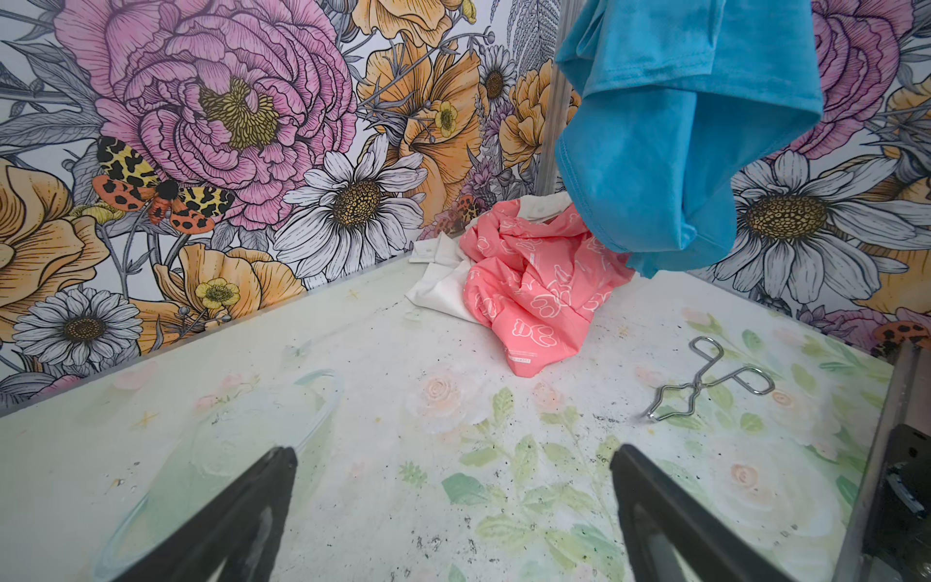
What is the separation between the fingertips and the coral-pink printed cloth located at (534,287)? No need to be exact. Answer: 391 millimeters
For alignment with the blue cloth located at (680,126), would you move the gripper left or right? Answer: right
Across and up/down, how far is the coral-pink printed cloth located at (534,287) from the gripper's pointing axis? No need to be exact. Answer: 119 millimeters right; 129 millimeters down
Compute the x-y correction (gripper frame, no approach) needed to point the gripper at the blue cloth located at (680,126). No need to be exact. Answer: 180 millimeters right; 74 millimeters up
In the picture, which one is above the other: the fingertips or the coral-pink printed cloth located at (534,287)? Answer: the coral-pink printed cloth located at (534,287)
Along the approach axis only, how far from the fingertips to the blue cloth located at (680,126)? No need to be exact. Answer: 215 millimeters
